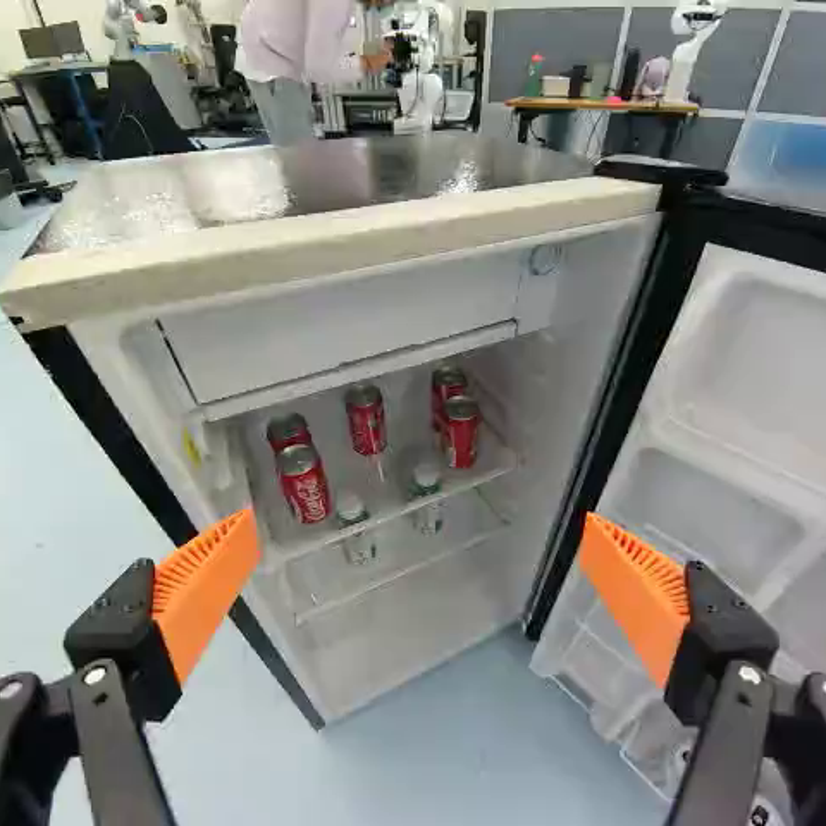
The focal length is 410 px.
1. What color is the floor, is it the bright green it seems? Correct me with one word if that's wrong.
Blue
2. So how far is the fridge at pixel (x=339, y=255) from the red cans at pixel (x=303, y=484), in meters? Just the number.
0.334
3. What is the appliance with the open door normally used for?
It is used to keep food and drinks cold.
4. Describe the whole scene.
A small fridge stands open in a lab-like room, with red soda cans and two clear bottles on its shelves. Two orange gripper fingers reach in from the lower left and right. Behind the fridge are a person, white robot arms and desks.
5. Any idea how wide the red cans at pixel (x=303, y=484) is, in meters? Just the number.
0.057
